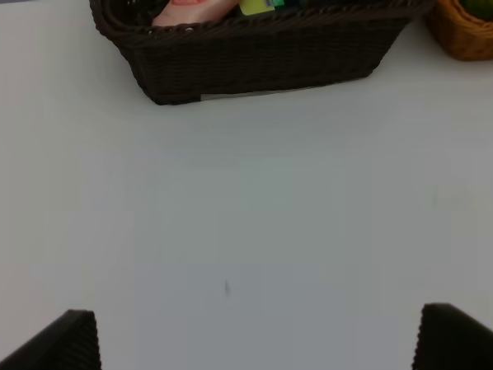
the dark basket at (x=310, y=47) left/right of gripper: right
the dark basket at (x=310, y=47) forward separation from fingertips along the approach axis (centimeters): 36
